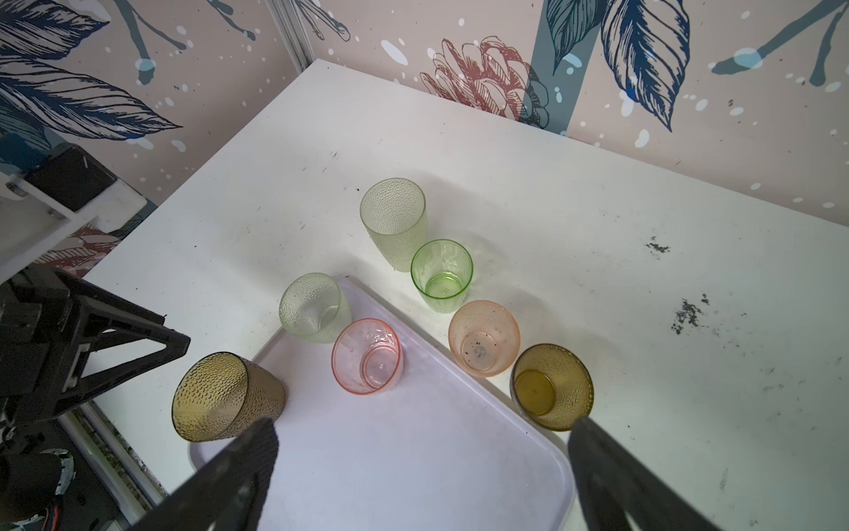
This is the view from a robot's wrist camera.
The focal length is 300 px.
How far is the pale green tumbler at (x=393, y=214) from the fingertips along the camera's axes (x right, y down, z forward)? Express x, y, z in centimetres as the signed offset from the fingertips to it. [-3.9, -10.8, 30.6]
